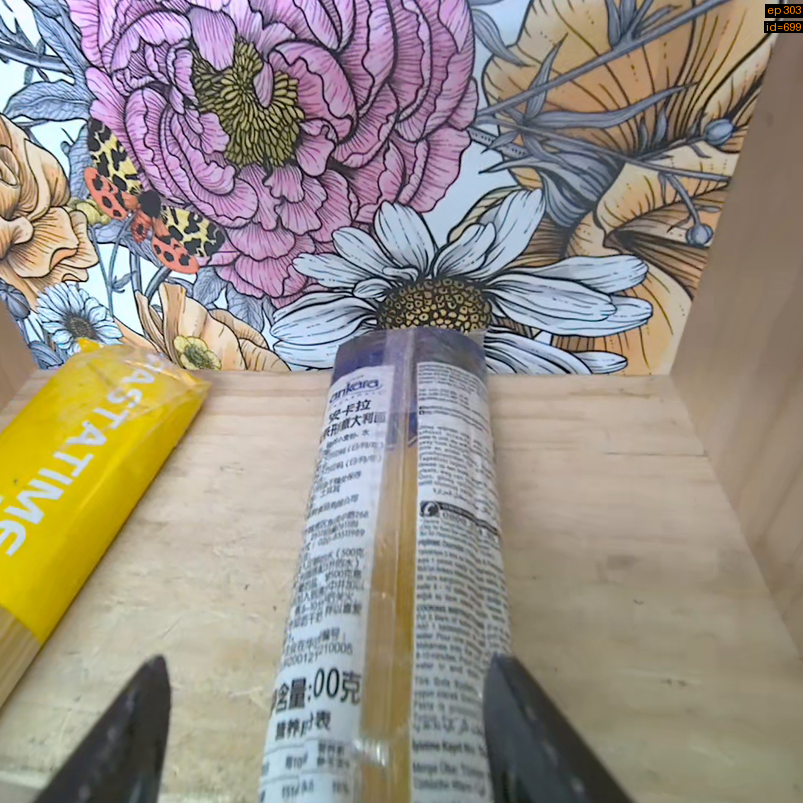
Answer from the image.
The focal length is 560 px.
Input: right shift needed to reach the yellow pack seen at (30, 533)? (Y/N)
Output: N.
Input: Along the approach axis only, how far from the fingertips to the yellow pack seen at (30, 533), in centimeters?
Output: Roughly 10.9 centimetres.
